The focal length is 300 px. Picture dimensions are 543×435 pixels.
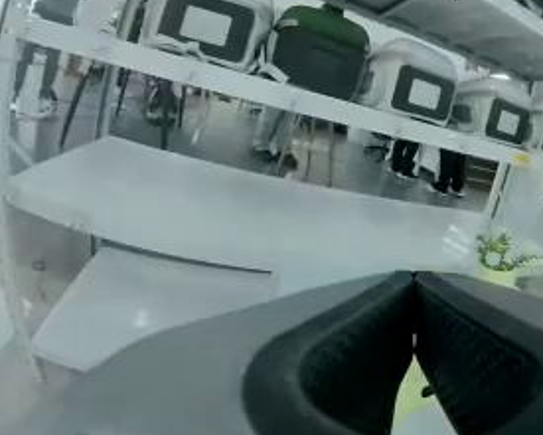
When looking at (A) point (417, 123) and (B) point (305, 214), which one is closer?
(A) point (417, 123)

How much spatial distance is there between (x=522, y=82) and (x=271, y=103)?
151.0cm

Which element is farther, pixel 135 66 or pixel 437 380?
pixel 135 66

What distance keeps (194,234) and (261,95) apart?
371 millimetres

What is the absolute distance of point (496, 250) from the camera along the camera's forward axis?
594 millimetres

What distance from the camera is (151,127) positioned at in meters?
3.194

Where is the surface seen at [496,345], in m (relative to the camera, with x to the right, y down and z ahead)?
(0.053, 0.038, 0.063)

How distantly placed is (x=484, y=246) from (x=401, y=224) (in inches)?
18.38

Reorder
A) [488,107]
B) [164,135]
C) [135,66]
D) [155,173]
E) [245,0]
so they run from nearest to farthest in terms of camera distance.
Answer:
[135,66] < [245,0] < [488,107] < [155,173] < [164,135]

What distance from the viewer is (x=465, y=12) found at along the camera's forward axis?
25.45 inches

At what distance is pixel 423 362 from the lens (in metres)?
0.107

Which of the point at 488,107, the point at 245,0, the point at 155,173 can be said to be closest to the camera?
the point at 245,0

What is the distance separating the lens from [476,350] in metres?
0.072

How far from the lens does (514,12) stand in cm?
48.2

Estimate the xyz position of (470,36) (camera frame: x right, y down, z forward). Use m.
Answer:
(0.753, -0.711, 0.847)

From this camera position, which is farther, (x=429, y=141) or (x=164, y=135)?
(x=164, y=135)

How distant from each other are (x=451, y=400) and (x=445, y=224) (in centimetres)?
125.9

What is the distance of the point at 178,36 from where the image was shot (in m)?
0.715

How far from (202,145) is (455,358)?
129.82 inches

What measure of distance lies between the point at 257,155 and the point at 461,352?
3258 millimetres

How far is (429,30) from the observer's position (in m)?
0.982

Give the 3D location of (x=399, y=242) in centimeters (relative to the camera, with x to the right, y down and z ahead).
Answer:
(39.7, 9.5, 92.2)

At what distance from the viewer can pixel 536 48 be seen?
0.655 meters
